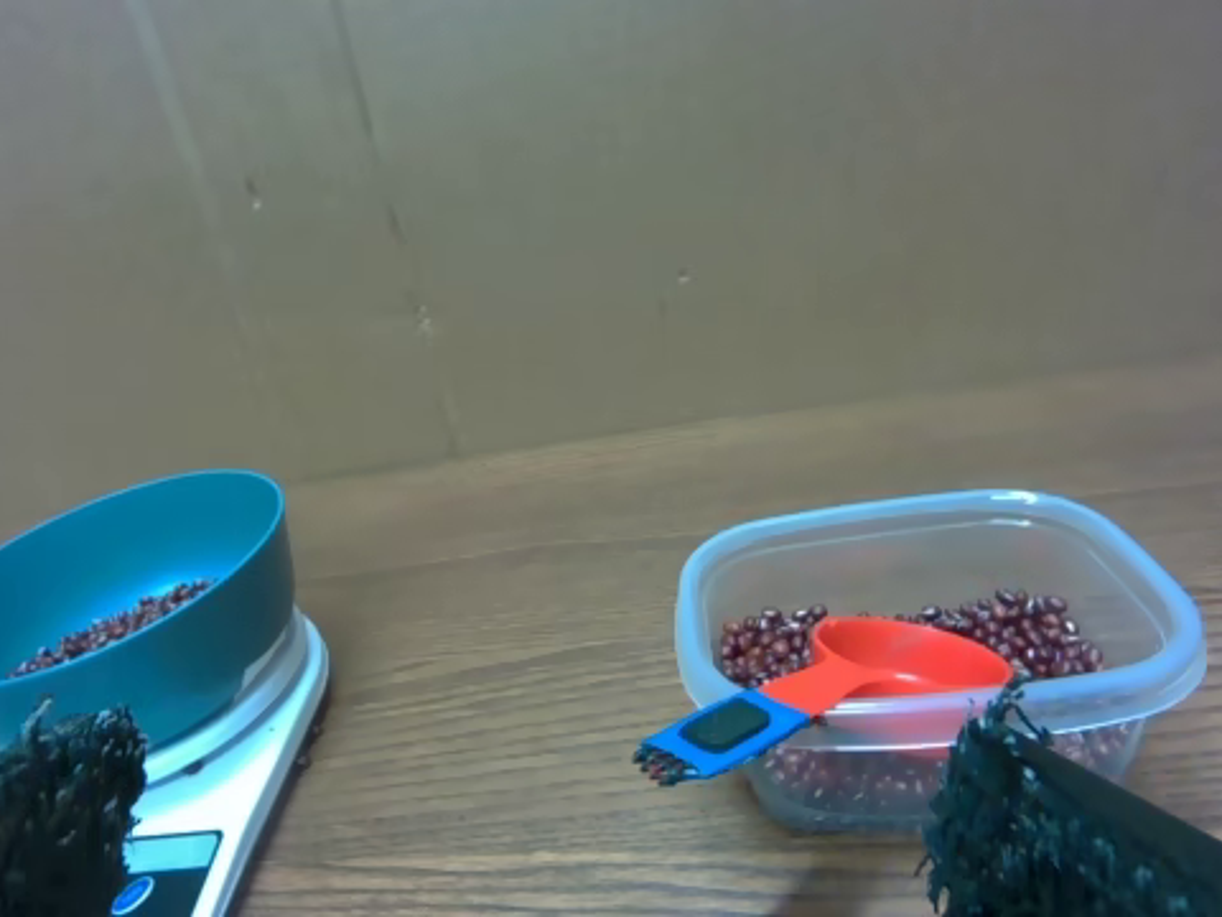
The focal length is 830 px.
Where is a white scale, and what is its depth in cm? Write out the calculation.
Pixel: (217, 775)
Endpoints: (174, 744), (278, 800)
Apparent size = √((278 − 174)² + (800 − 744)²) = 118 px
Actual size ≈ 5.0 cm
Depth = focal length × actual size ÷ apparent size = 830 × 5.0 ÷ 118 = 35.2 cm
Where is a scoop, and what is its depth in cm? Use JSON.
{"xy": [887, 658], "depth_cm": 28.1}
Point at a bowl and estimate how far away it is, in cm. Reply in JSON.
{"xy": [189, 526], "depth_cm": 44.5}
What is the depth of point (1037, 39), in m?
0.493
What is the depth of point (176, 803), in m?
0.339
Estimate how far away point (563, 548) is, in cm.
50.3
